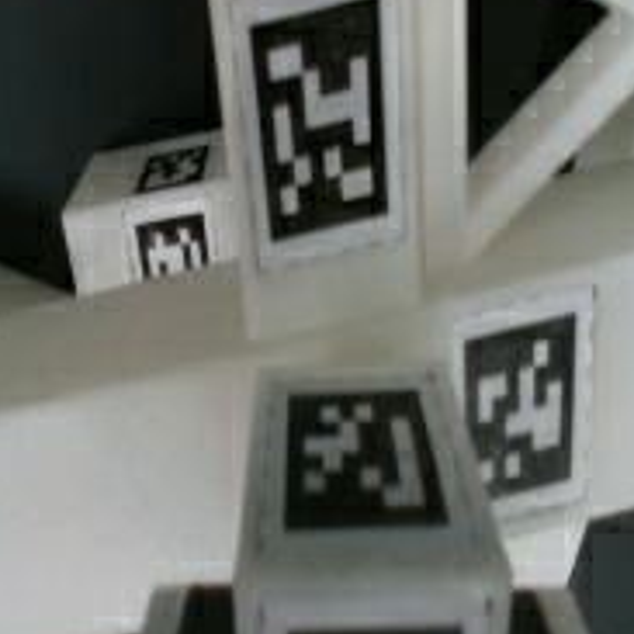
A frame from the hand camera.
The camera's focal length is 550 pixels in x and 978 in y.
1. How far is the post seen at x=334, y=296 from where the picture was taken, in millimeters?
About 93 mm
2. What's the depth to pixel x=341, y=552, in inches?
About 2.4 in
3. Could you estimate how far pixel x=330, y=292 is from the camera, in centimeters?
About 9.3 cm
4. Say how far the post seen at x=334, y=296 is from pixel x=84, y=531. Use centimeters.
About 5.1 cm
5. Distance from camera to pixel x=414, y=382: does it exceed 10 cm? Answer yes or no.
No
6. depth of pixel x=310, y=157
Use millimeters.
About 88 mm
